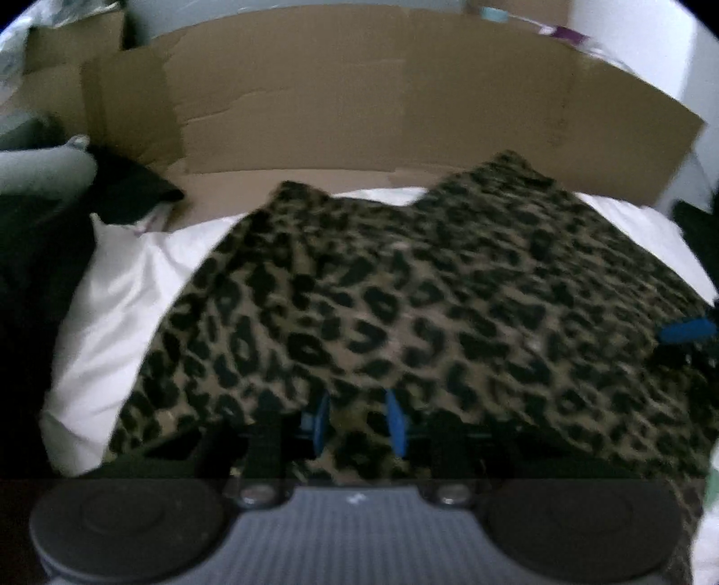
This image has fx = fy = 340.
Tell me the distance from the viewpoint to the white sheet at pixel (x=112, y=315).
About 0.206 m from the camera.
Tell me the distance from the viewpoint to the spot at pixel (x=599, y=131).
About 0.291 m from the camera.
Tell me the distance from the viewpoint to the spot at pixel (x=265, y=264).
About 0.230 m from the camera.
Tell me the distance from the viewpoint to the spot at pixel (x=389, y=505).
About 0.056 m from the camera.
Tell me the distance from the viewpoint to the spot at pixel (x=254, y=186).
About 0.364 m from the camera.
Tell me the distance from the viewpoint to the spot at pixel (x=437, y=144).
About 0.355 m from the camera.
